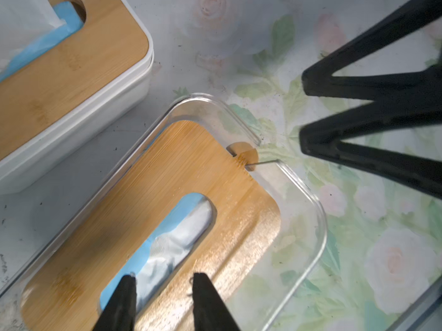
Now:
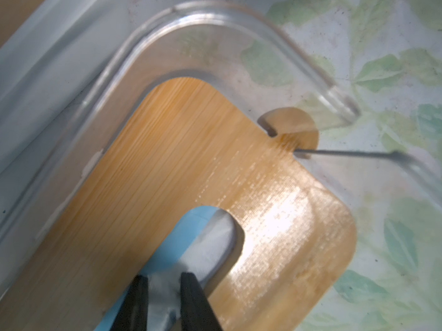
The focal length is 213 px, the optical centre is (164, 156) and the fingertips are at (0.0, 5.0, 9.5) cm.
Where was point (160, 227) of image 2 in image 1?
[168, 203]
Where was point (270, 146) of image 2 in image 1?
[232, 162]
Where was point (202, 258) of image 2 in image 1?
[191, 227]
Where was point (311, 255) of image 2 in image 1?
[255, 230]
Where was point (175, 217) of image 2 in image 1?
[177, 198]
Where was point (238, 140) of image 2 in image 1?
[215, 157]
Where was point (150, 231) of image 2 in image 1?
[162, 205]
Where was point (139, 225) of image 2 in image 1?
[156, 200]
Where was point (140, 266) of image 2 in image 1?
[152, 228]
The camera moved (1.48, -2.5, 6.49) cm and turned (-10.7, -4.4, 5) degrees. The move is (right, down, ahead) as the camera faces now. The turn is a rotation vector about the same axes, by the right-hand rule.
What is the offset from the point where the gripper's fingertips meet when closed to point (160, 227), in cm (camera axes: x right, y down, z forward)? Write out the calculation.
In image 1: (168, 203)
Lens distortion: small
With the camera's turn undone = (168, 203) rotated by (10.7, 4.4, -5) degrees = (186, 161)
Parallax in y = 161 - 227 = -66 px
Pixels from centre = 161 - 156 = 5 px
Depth = (focal length · move down - pixels from centre · move ahead) / parallax = (213 · (-2.5) - 5 · 6.49) / (-66) = (-532.5 - 32.45) / (-66) = -564.95 / (-66) = 8.6 cm
Right of the camera ≈ -0.2 cm
Down from the camera ≈ 2.7 cm
Offset = (right, down, depth) - fingertips = (-0.2, 2.7, 8.6) - (0.0, 5.0, 9.5) = (-0.2, -2.3, -0.9) cm
Would closing now pinch that exact spot? no
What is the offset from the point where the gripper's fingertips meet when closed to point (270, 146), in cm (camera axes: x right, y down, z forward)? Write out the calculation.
In image 1: (232, 162)
Lens distortion: small
With the camera's turn undone = (232, 162) rotated by (10.7, 4.4, -5) degrees = (250, 115)
Parallax in y = 115 - 146 = -31 px
Pixels from centre = 115 - 156 = -41 px
Depth = (focal length · move down - pixels from centre · move ahead) / parallax = (213 · (-2.5) - (-41) · 6.49) / (-31) = (-532.5 - (-266.09)) / (-31) = -266.41 / (-31) = 8.6 cm
Right of the camera = (x - centre x) · depth / focal length = (270 - 164) · 8.6 / 213 = 4.3 cm
Down from the camera = (y - centre y) · depth / focal length = (146 - 156) · 8.6 / 213 = -0.4 cm
Offset = (right, down, depth) - fingertips = (4.3, -0.4, 8.6) - (0.0, 5.0, 9.5) = (4.3, -5.4, -0.9) cm
Would closing now pinch that exact spot? no
